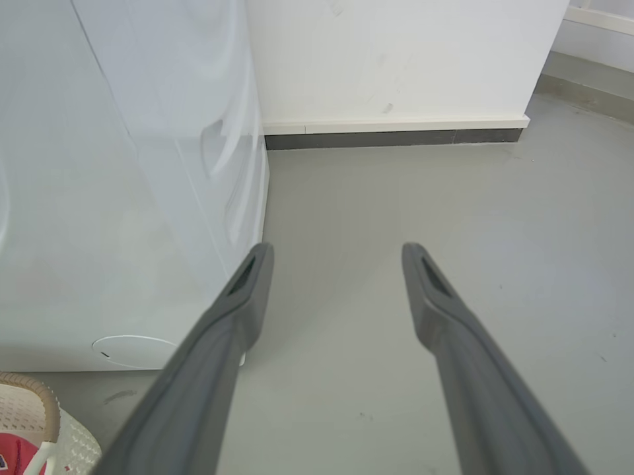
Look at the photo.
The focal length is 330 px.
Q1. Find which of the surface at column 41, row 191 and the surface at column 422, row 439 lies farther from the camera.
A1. surface at column 422, row 439

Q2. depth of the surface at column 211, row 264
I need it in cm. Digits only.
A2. 33.5

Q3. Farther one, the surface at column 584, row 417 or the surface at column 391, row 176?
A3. surface at column 391, row 176

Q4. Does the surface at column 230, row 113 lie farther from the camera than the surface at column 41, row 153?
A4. yep

